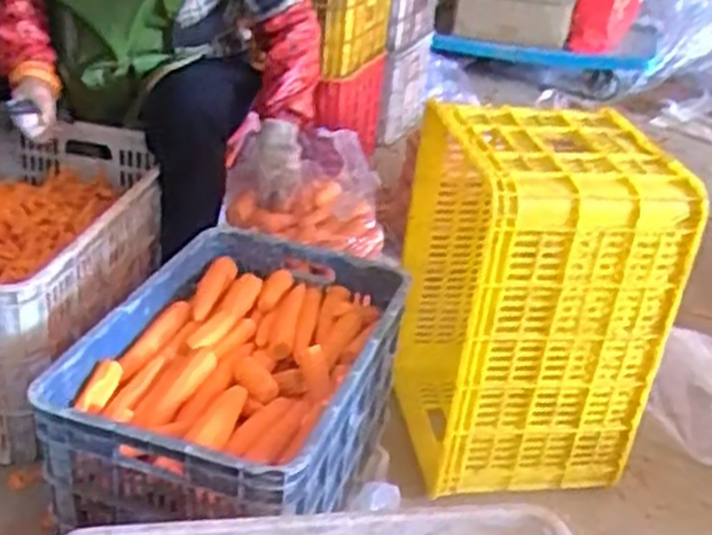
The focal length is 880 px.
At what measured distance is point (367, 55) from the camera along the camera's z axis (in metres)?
2.367

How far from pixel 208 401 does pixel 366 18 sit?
1.308m

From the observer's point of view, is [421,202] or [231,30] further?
[231,30]

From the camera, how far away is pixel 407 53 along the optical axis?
8.321 ft

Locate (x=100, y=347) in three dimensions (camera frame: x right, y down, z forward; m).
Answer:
(-0.347, 0.108, 1.188)

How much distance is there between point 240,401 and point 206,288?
25.2 centimetres

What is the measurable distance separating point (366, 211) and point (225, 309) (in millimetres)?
430

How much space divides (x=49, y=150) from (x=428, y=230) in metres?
0.764

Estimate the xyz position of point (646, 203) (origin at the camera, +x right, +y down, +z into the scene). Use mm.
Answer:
(375, -82, 1156)

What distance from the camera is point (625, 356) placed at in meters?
1.276

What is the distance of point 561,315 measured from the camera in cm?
120.6

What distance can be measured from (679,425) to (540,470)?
0.329 meters

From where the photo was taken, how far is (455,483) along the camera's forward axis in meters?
1.344

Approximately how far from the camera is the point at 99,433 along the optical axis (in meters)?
1.037

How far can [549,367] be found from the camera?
1.251 meters

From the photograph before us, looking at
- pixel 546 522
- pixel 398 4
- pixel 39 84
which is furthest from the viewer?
pixel 398 4

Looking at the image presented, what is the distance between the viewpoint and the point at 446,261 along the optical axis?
1523mm

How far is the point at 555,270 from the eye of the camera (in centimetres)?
116.7

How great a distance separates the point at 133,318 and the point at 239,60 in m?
0.704

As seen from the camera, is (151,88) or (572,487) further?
(151,88)

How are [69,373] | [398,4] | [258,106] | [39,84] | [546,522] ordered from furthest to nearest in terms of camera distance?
[398,4]
[258,106]
[39,84]
[69,373]
[546,522]

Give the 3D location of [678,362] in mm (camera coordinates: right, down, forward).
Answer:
(587, 172, 1629)

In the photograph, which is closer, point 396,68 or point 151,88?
point 151,88
